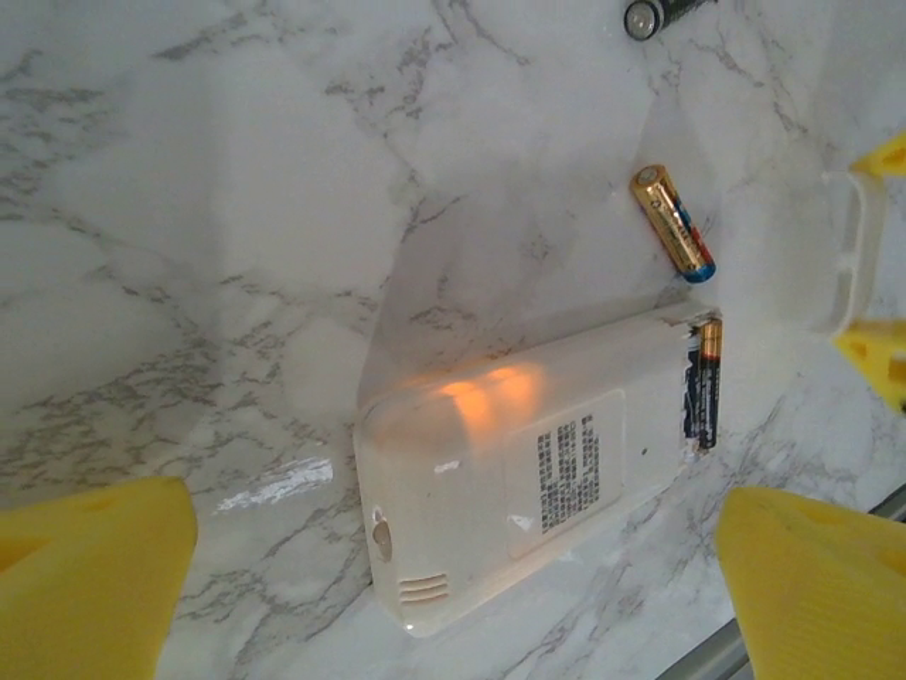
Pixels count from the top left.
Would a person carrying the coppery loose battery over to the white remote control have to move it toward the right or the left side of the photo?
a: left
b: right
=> a
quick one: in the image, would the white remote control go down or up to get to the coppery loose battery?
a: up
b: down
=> a
